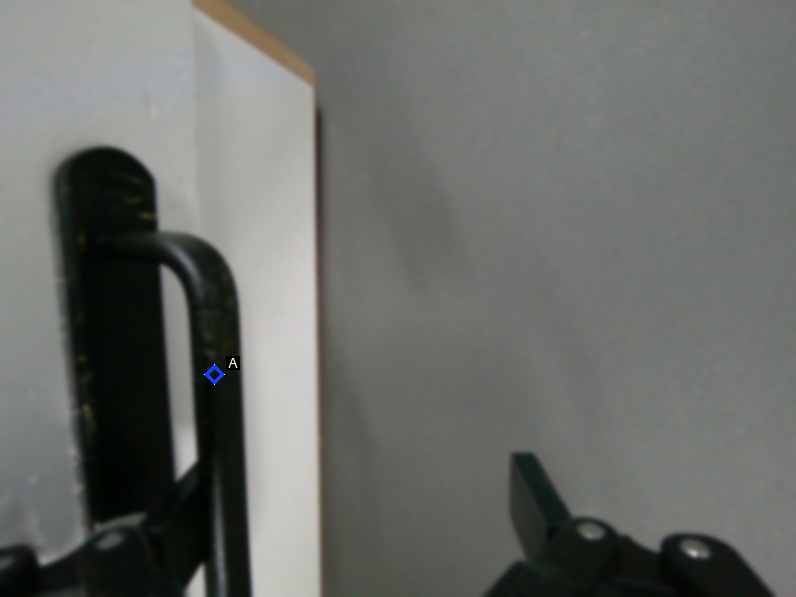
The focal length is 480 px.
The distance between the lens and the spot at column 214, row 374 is one hundred eleven millimetres.
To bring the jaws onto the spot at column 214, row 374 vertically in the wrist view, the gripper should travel fifty millimetres up.
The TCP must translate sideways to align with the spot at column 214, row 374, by thirty-three millimetres to the left.
